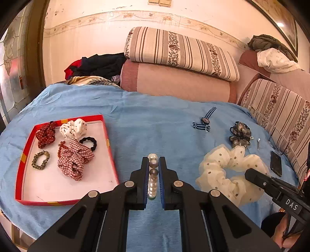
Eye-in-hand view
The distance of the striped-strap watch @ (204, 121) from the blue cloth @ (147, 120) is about 24.0 cm.
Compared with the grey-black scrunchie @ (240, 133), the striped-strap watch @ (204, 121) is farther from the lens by 9.5 cm.
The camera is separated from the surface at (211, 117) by 53.1 cm.
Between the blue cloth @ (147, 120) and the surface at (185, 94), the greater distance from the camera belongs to the surface at (185, 94).
